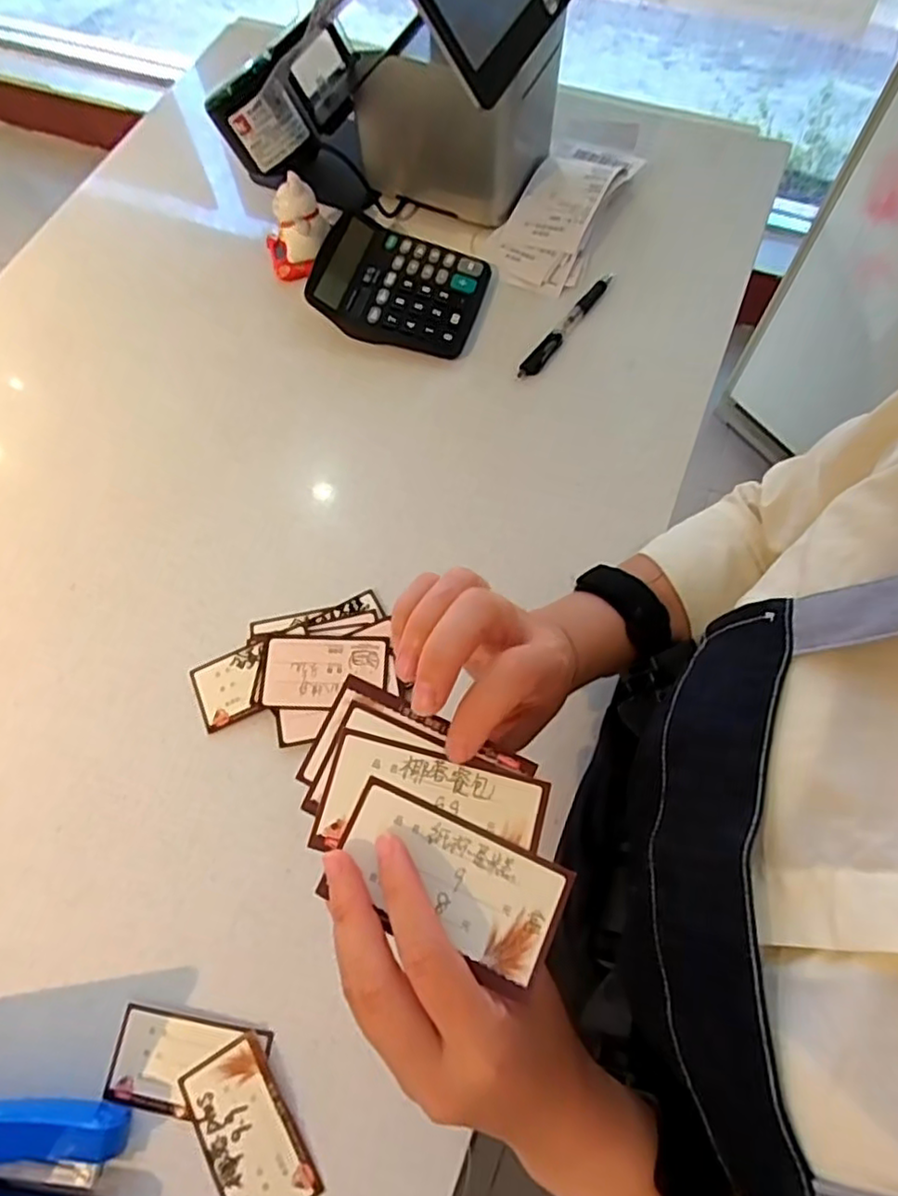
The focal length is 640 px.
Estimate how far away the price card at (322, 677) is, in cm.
45.4
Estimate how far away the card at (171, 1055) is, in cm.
37.1
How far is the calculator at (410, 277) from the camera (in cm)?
57.7
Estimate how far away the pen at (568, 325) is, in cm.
57.4
